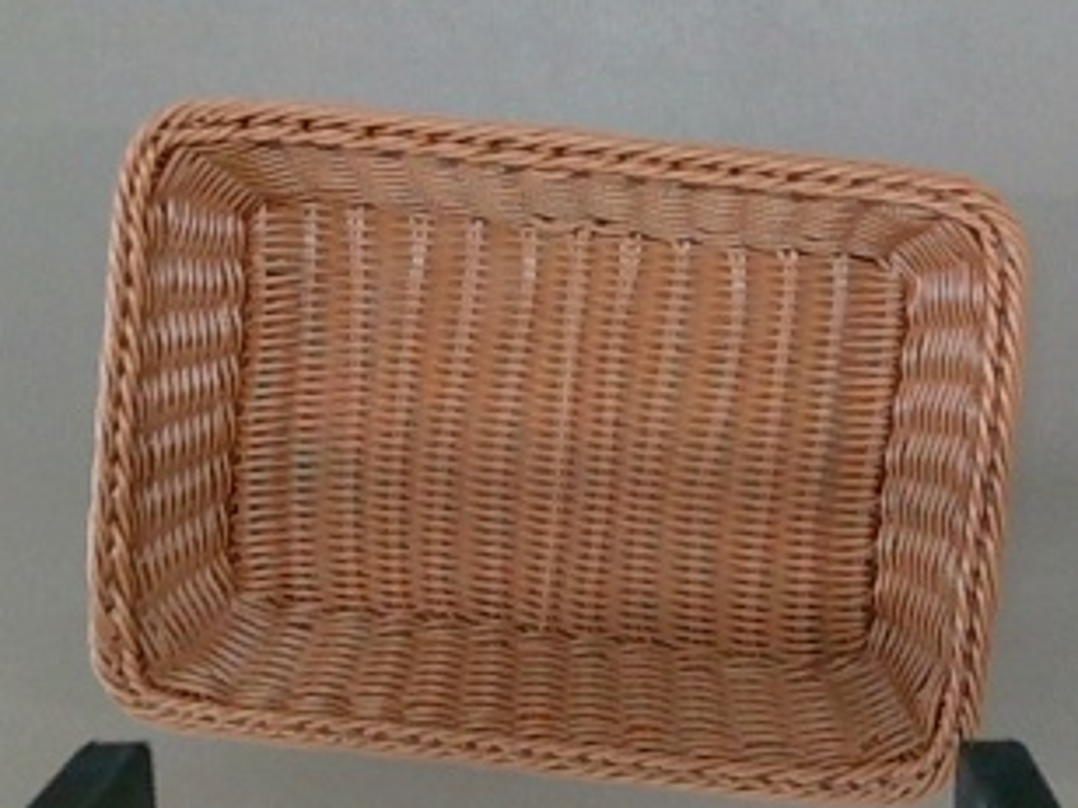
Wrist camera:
estimated width of the brown basket (mm) ... 329
distance from camera to the brown basket (mm) ... 578
